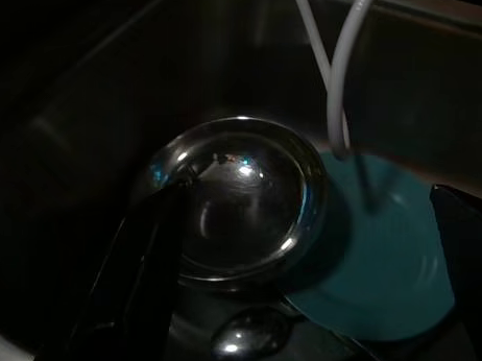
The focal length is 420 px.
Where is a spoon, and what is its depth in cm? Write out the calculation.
Position in the image: (251, 334)
Edge pixels: (211, 347), (290, 321)
Size in pixels = sqrt((290 - 211)**2 + (347 - 321)**2) = 83 px
True size ~ 7.4 cm
Distance from the camera = focal length * true size / size in pixels = 420 * 7.4 / 83 = 37.4 cm
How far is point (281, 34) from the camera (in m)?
0.45
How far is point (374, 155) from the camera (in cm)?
52.0
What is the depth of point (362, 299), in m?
0.41
